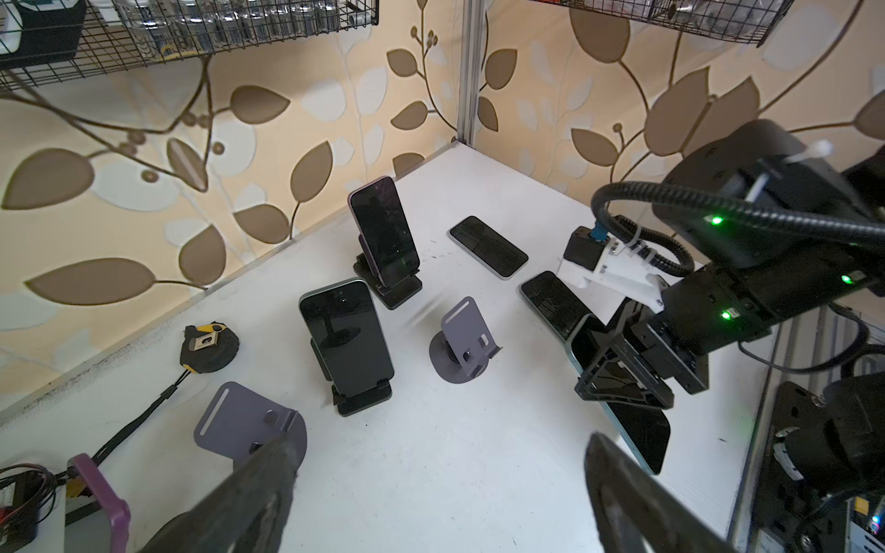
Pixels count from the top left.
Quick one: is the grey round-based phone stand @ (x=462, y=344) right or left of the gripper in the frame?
Right.
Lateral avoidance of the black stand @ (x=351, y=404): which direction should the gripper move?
Right.
